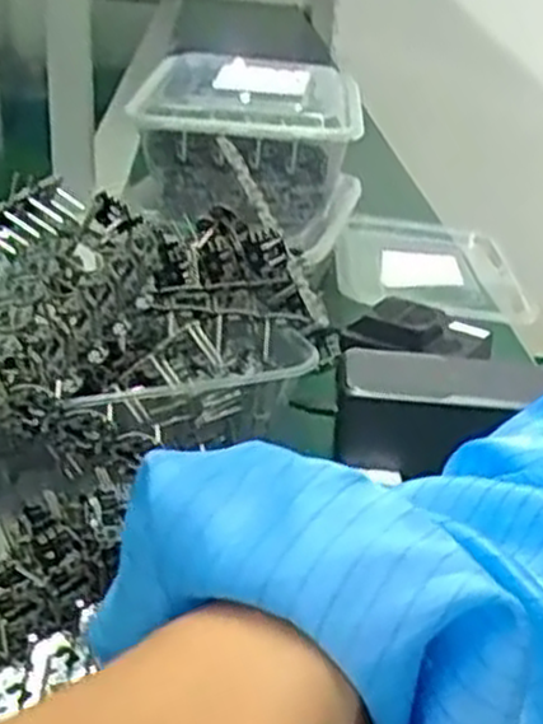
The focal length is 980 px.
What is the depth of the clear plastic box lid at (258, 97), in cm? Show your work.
Edge pixels: (125, 106), (364, 125)
True size ≈ 17.0 cm
Apparent size = √((364 − 125)² + (125 − 106)²) = 240 px
Distance from the camera = focal length × true size / apparent size = 980 × 17.0 / 240 = 69.4 cm
